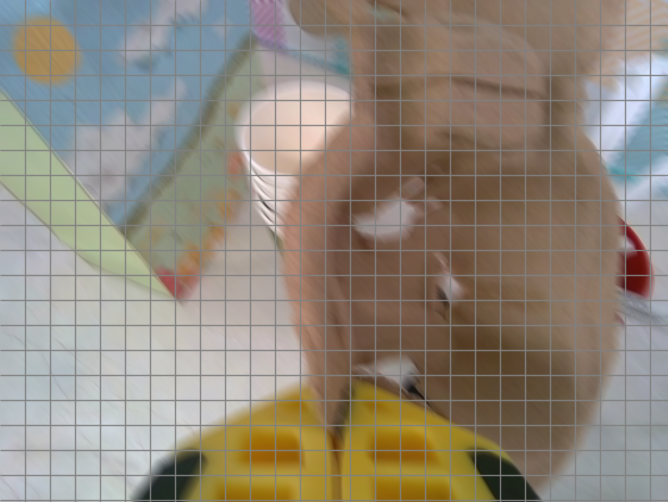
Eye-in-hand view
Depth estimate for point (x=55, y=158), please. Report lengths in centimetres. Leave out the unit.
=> 22.6
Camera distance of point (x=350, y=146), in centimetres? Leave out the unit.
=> 6.9
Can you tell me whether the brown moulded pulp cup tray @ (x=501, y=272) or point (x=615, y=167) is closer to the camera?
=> brown moulded pulp cup tray @ (x=501, y=272)
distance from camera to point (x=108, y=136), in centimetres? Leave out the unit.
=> 24.6
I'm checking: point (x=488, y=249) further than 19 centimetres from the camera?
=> No.
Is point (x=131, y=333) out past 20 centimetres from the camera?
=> Yes.
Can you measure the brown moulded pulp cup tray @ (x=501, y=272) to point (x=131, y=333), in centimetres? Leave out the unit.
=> 35.3
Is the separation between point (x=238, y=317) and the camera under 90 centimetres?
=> Yes.
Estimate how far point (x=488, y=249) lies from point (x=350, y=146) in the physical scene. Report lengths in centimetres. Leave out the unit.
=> 6.7
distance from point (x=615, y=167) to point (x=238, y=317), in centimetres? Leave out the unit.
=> 46.4
